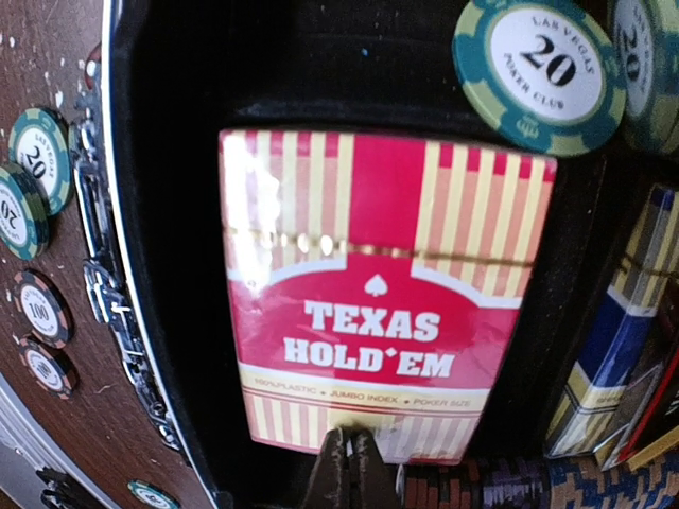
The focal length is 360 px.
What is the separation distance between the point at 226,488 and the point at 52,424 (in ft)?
0.607

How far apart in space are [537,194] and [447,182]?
1.8cm

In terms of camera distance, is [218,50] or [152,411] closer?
[218,50]

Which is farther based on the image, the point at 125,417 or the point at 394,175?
the point at 125,417

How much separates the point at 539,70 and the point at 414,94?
0.086 ft

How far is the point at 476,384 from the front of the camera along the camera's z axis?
7.9cm

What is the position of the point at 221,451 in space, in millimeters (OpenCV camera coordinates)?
(-37, 60, 93)

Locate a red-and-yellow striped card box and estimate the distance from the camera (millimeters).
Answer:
(382, 286), 71 millimeters

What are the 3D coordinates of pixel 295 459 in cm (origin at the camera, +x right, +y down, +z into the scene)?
(-2.0, 8.3, 12.7)

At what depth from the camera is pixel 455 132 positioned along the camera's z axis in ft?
0.209

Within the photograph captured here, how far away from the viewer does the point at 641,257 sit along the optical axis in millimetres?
66

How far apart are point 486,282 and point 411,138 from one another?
3.2cm

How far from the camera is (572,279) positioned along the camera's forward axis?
0.088 meters

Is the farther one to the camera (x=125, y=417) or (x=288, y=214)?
(x=125, y=417)

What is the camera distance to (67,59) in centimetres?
8.0

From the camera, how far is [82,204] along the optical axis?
89 millimetres

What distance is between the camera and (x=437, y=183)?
62mm

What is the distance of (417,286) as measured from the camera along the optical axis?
0.229ft
